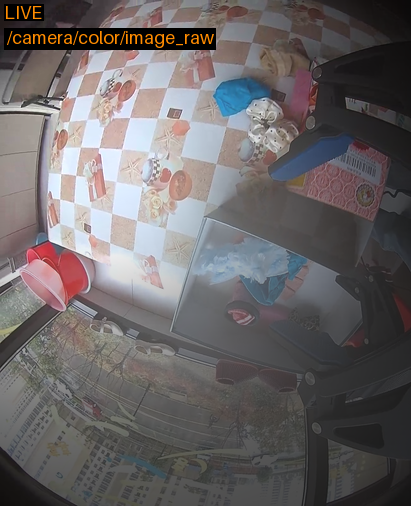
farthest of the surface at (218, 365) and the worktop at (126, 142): surface at (218, 365)
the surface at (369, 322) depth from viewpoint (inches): 6.1
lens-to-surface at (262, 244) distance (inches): 9.0
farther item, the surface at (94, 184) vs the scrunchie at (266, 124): surface at (94, 184)
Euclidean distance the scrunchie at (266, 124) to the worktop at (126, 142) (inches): 9.9
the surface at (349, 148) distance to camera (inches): 4.9
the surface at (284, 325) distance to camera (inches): 4.0
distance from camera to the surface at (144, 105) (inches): 10.5
